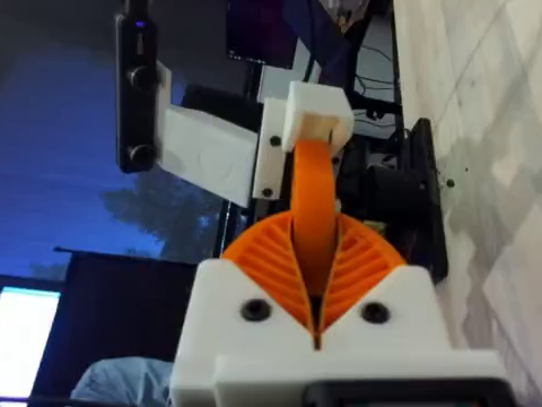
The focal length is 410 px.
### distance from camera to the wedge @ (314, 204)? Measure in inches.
7.0 in

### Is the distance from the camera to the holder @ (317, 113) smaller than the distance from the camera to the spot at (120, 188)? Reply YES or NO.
YES

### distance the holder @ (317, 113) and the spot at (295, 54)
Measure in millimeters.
2112 mm

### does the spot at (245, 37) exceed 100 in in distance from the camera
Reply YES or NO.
NO

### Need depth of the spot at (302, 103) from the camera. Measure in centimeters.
21.9 cm

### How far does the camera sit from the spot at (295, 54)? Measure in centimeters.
218.4 cm

